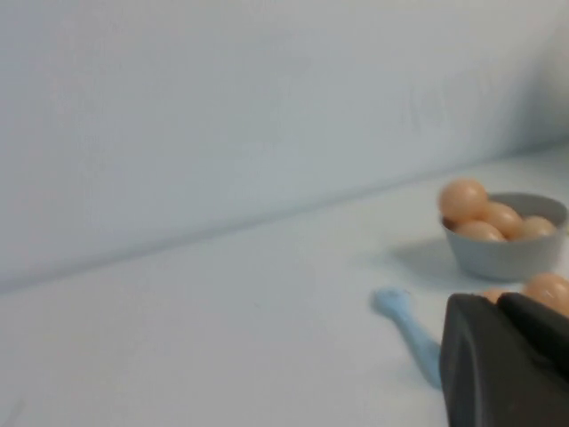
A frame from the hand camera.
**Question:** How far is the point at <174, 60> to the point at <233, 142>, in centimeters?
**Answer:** around 12.6 centimeters

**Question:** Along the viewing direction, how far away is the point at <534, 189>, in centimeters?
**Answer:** around 71.7 centimeters

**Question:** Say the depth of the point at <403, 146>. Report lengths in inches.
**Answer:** around 31.4 inches

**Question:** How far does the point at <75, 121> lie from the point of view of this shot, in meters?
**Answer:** around 0.635 meters

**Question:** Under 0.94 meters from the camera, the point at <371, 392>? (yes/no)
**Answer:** yes

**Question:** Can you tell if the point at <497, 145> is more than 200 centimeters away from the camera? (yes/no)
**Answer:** no

